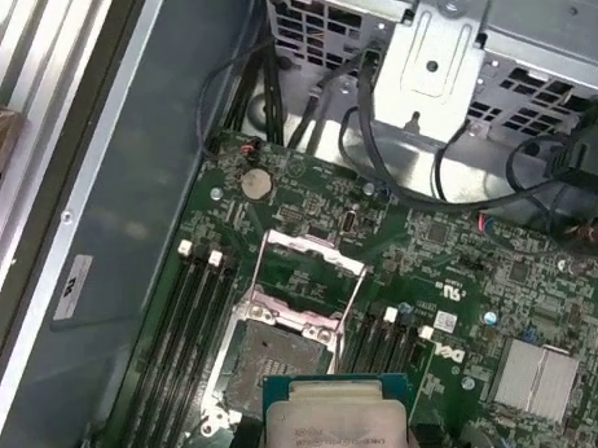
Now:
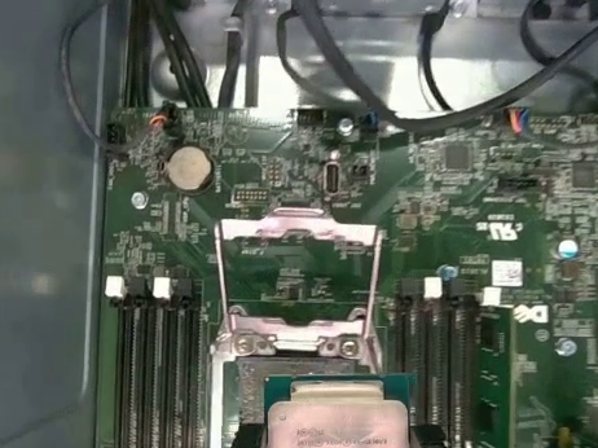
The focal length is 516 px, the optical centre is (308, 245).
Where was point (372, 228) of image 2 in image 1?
[361, 265]
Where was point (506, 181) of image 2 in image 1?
[464, 261]
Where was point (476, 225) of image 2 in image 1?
[435, 283]
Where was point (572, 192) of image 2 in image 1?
[507, 281]
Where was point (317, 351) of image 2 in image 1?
[302, 332]
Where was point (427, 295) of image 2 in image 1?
[386, 318]
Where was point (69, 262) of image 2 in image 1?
[161, 222]
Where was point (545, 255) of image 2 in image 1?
[475, 318]
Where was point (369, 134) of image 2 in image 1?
[383, 199]
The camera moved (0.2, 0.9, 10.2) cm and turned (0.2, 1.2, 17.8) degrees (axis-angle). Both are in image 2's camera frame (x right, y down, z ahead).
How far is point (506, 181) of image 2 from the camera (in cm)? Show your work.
Match in image 1: (464, 261)
Lens distortion: small
With the camera's turn undone = (464, 261) rotated by (-0.2, -1.2, -17.8) degrees = (450, 216)
Parallax in x = 450 - 506 = -56 px
Pixels from centre = 450 - 308 = 142 px
Depth = (focal length × move right - pixels from centre × move ahead) / parallax = (516 × 0.2 - 142 × 10.2) / (-56) = (103.2 - 1448.4) / (-56) = -1345.2 / (-56) = 24.0 cm
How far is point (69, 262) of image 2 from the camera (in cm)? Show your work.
Match in image 1: (161, 222)
Lens distortion: small
With the camera's turn undone = (161, 222) rotated by (-0.2, -1.2, -17.8) degrees = (150, 272)
Parallax in x = 150 - 69 = 81 px
Pixels from centre = 150 - 308 = -158 px
Depth = (focal length × move right - pixels from centre × move ahead) / parallax = (516 × 0.2 - (-158) × 10.2) / 81 = (103.2 - (-1611.6)) / 81 = 1714.8 / 81 = 21.2 cm
